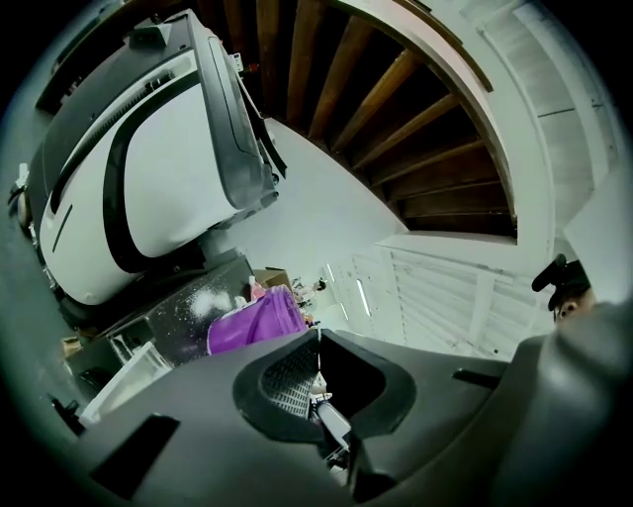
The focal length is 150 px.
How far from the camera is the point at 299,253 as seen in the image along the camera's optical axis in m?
1.563

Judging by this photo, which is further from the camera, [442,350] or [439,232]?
[442,350]

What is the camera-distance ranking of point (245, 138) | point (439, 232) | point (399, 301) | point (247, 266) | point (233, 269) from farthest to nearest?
point (399, 301), point (439, 232), point (247, 266), point (233, 269), point (245, 138)

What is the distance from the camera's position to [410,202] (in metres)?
1.451

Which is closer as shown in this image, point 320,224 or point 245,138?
point 245,138

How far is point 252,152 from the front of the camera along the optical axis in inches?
11.40

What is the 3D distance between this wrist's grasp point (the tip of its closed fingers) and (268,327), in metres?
0.146

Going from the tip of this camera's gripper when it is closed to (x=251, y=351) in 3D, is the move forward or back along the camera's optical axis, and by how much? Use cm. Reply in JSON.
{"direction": "back", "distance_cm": 4.0}

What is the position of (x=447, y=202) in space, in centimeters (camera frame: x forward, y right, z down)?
(101.7, 115.5, -46.8)

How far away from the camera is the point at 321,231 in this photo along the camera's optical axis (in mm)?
1555

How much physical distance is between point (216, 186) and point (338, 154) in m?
1.523

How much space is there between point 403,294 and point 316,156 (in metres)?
2.744

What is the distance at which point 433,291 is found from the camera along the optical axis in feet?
5.927

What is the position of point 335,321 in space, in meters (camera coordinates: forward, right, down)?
(6.266, 0.885, 2.910)

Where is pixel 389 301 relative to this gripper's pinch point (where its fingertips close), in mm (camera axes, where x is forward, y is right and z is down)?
(3101, 1711, 1021)

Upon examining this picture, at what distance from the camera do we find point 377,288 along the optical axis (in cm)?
355.2

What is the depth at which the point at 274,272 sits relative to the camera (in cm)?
105.8

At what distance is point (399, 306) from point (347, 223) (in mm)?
2391

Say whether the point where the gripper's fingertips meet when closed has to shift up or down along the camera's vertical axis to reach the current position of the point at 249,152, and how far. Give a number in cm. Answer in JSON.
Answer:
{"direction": "up", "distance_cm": 28.4}

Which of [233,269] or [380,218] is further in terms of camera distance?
[380,218]

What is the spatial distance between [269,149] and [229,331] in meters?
0.495

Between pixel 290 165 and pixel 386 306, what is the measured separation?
142.53 inches

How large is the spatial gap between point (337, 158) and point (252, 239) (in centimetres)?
121.0

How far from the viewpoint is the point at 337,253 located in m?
1.663

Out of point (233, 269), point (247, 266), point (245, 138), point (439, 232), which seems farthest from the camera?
point (439, 232)

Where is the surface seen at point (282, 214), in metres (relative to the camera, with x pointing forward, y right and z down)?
(1.429, -0.331, -0.410)

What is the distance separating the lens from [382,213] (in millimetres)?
1644
